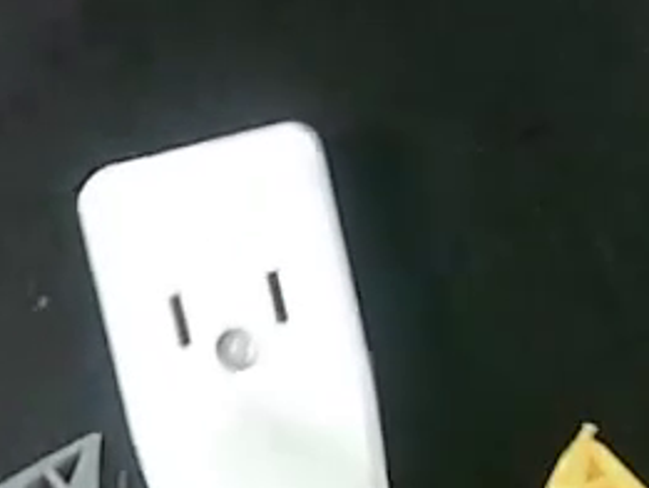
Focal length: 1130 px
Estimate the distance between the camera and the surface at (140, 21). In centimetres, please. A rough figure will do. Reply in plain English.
15 cm.
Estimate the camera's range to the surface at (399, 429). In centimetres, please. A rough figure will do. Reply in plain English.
I'd estimate 15 cm.
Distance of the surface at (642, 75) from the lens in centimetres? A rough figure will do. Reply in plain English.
That's 15 cm.
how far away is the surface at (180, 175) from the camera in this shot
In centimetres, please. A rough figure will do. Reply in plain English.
It's about 13 cm away.
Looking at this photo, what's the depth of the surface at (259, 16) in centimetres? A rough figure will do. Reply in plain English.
15 cm from the camera.
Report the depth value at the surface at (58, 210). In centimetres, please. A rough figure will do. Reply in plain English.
Depth: 15 cm.
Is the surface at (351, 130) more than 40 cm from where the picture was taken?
No
